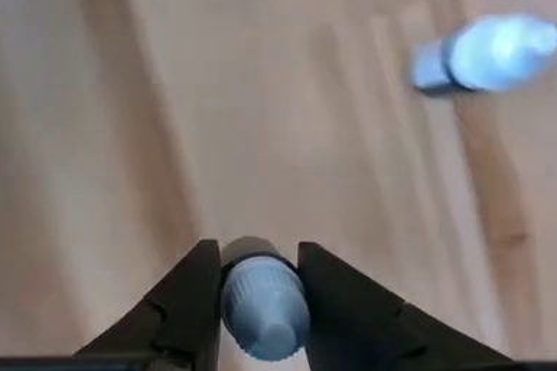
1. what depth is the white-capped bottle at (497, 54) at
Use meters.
0.108 m
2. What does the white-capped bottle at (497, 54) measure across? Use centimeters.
1.8 cm
